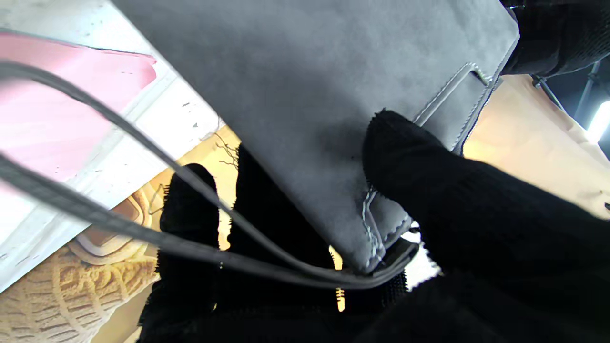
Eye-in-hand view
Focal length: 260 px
nearest pick (pixel <2, 136>, pixel <118, 271>) ... pixel <2, 136>
extra camera distance pixel <102, 257> compared to pixel <65, 18> (m) ... 0.297
estimated depth of pixel <541, 25> (m) ... 0.188
nearest to cam (pixel <73, 166>|pixel <25, 265>) ... pixel <73, 166>
